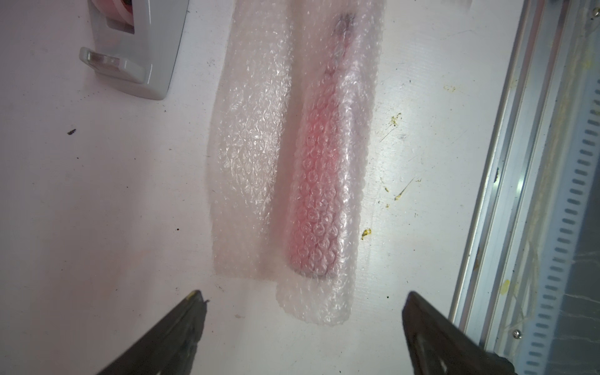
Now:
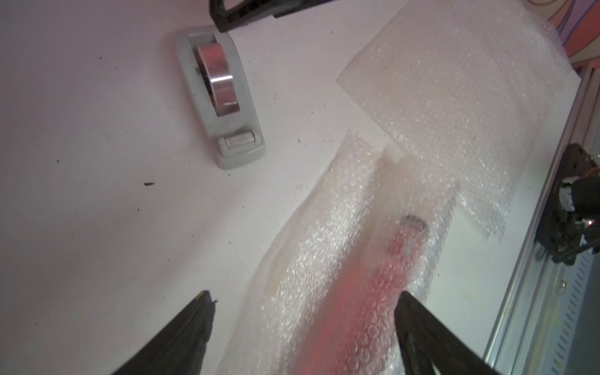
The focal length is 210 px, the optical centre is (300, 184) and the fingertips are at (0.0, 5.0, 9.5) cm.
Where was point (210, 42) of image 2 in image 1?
out of view
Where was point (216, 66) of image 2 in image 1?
out of view
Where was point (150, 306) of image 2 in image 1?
[132, 227]
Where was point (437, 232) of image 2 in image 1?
[365, 25]
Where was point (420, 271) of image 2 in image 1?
[355, 81]
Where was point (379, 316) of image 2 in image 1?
[322, 147]
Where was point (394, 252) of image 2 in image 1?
[324, 72]
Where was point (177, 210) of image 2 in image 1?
[108, 143]
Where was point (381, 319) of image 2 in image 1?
[325, 149]
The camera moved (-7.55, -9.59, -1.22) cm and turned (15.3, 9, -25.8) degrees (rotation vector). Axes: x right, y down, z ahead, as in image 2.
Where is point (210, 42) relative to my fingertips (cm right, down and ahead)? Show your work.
Same point in image 1: out of view, so can't triangulate
Estimated depth ≈ 18.5 cm
Right of the camera ≈ -8.0 cm
Down from the camera ≈ -11.8 cm
Offset = (right, down, depth) - fingertips = (-8.0, -11.8, 18.5) - (0.0, 5.0, 9.5) = (-8.0, -16.8, 9.0) cm
Between the fingers? no
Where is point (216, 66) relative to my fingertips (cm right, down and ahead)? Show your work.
Same point in image 1: out of view, so can't triangulate
Estimated depth ≈ 17.6 cm
Right of the camera ≈ -7.1 cm
Down from the camera ≈ -9.3 cm
Offset = (right, down, depth) - fingertips = (-7.1, -9.3, 17.6) - (0.0, 5.0, 9.5) = (-7.1, -14.3, 8.1) cm
Between the fingers? no
